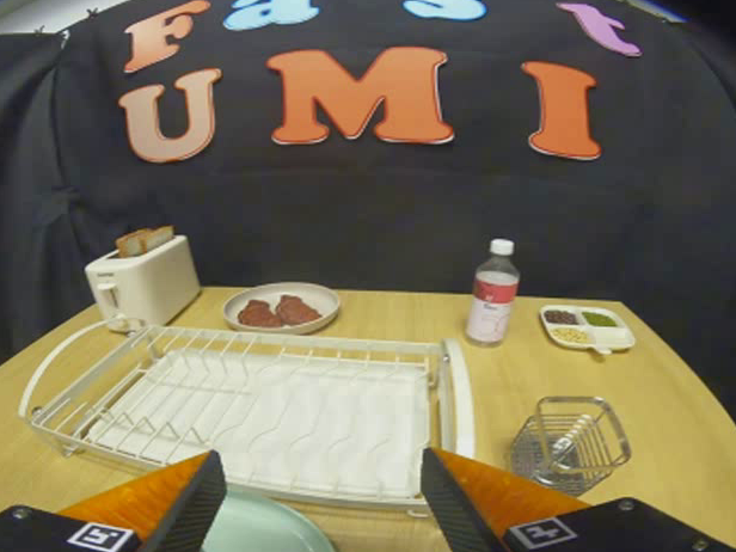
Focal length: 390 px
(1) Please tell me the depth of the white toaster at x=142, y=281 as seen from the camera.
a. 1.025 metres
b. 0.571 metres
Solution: b. 0.571 metres
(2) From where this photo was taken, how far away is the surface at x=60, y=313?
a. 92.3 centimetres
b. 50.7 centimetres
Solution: a. 92.3 centimetres
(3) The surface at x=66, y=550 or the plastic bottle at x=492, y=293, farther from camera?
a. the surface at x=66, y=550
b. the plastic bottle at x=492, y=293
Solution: b. the plastic bottle at x=492, y=293
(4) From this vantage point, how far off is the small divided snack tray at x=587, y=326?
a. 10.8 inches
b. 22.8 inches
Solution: b. 22.8 inches
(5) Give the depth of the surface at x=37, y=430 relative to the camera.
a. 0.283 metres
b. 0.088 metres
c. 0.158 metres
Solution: a. 0.283 metres
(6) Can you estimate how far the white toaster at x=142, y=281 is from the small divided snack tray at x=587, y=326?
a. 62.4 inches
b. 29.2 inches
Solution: b. 29.2 inches
